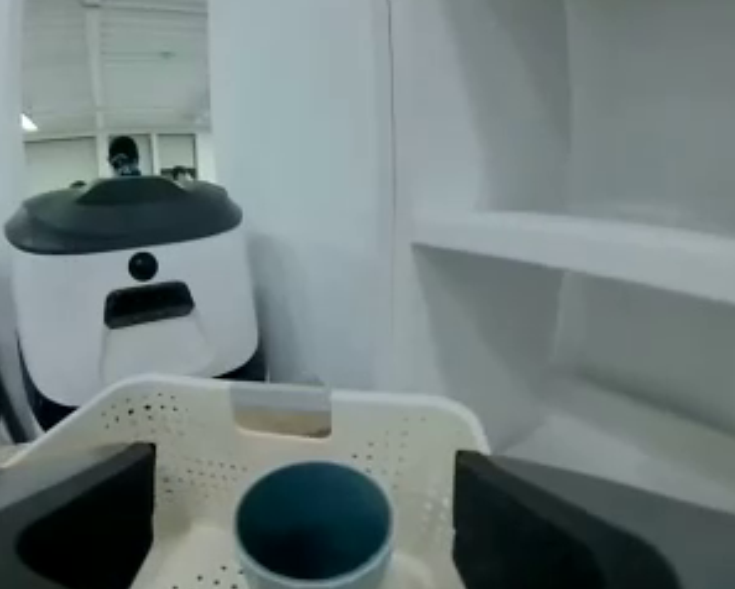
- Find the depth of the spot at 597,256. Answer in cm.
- The spot at 597,256 appears at a camera distance of 14.2 cm.
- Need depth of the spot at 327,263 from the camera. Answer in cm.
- The camera sees the spot at 327,263 at a depth of 79.8 cm.
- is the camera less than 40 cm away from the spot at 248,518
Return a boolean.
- true
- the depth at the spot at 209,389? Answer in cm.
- The distance between the camera and the spot at 209,389 comes out to 24.6 cm.
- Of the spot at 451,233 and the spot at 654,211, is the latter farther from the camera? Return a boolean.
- true
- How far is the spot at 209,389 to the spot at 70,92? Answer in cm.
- A string stretched from the spot at 209,389 to the spot at 70,92 would measure 449.1 cm.
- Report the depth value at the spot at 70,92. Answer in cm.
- In this image, the depth of the spot at 70,92 is roughly 285.1 cm.
